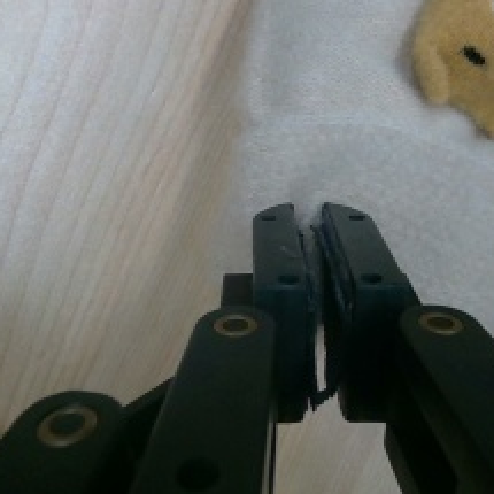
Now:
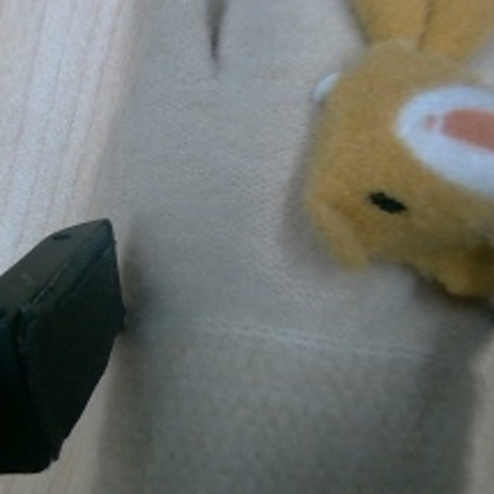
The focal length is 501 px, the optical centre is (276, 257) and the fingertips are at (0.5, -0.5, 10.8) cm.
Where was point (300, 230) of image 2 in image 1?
[407, 67]
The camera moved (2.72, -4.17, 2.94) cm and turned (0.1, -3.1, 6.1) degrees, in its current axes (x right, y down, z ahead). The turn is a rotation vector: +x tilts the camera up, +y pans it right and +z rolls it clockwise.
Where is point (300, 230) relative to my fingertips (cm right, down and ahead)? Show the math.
In image 1: (407, 67)
Lens distortion: small
Corrected for the turn = (407, 67) rotated by (-0.1, 3.1, -6.1) degrees = (415, 51)
Shift in y = 51 − 230 = -179 px
Pixels from centre = 51 − 257 = -206 px
Depth = (focal length × move down − pixels from centre × move ahead) ÷ shift = (501 × (-4.17) − (-206) × 2.94) ÷ (-179) = (-2089.17 − (-605.64)) ÷ (-179) = -1483.53 ÷ (-179) = 8.3 cm
Right of the camera = (x − centre x) × depth ÷ focal length = (300 − 276) × 8.3 ÷ 501 = 0.4 cm
Down from the camera = (y − centre y) × depth ÷ focal length = (230 − 257) × 8.3 ÷ 501 = -0.4 cm
Offset = (right, down, depth) − fingertips = (0.4, -0.4, 8.3) − (0.5, -0.5, 10.8) = (-0.1, 0.1, -2.5) cm
Between the fingers? yes
